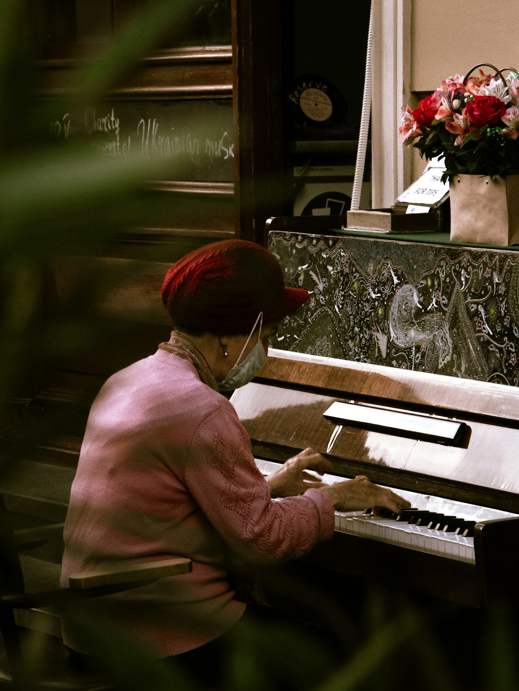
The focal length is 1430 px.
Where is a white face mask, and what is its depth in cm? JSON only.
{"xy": [248, 363], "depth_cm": 278.4}
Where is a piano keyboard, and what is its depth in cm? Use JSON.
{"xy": [407, 535], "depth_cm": 265.6}
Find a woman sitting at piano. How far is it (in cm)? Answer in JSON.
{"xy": [196, 462], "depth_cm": 246.5}
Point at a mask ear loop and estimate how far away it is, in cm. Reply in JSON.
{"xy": [250, 335], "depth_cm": 273.8}
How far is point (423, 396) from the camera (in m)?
2.931
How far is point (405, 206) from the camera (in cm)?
332.8
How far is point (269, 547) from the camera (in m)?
2.544
